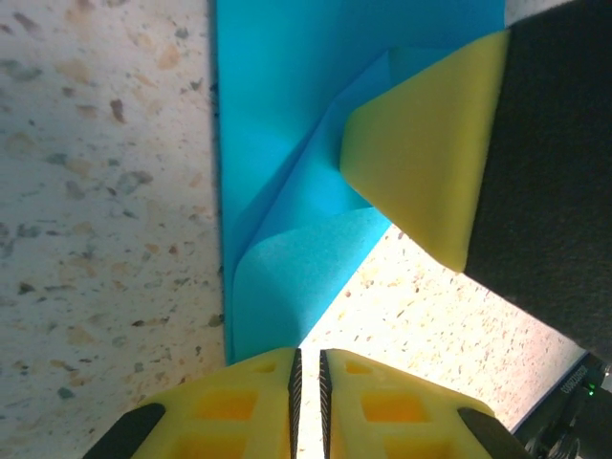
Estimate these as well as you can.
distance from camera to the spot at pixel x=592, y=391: 12.7 in.
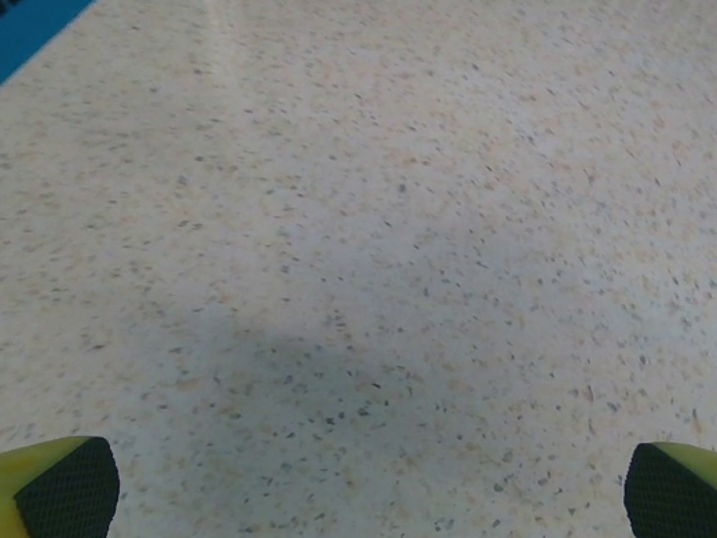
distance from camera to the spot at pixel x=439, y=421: 7.7 in.
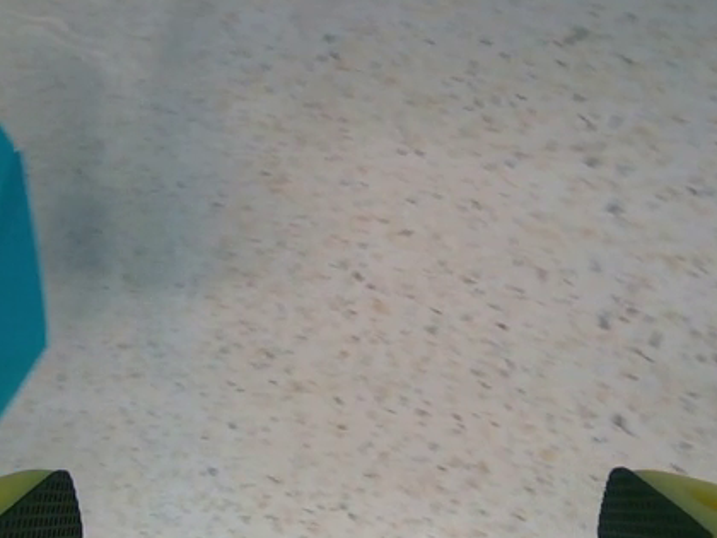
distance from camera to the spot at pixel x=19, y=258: 11.9 in.
